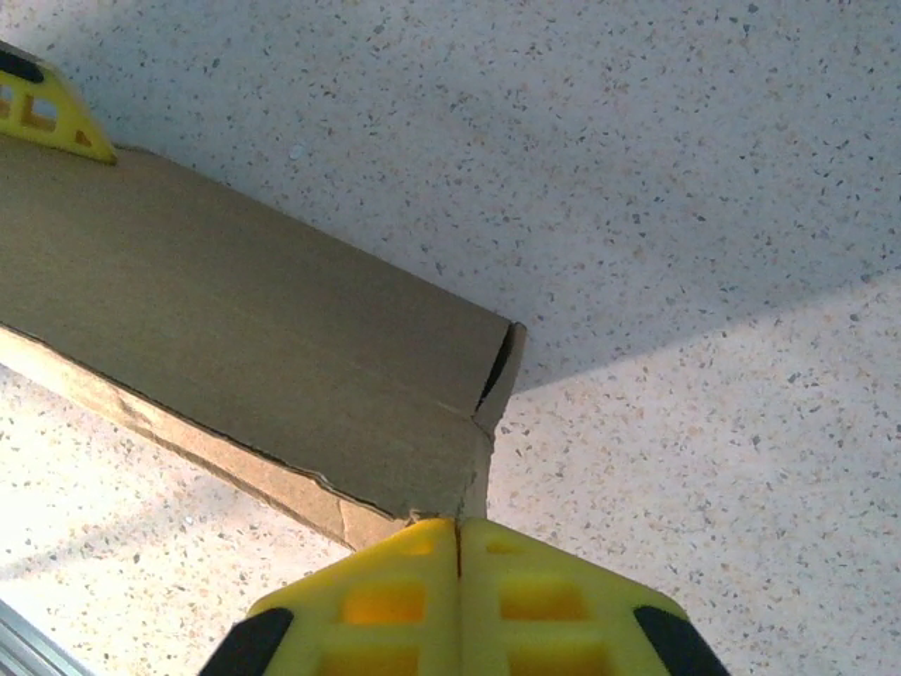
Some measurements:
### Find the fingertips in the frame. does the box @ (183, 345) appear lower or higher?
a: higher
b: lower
a

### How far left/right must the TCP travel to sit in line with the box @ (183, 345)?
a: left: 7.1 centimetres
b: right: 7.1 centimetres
a

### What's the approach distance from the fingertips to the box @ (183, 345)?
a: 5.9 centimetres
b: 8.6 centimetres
a

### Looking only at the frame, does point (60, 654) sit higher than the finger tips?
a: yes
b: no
b

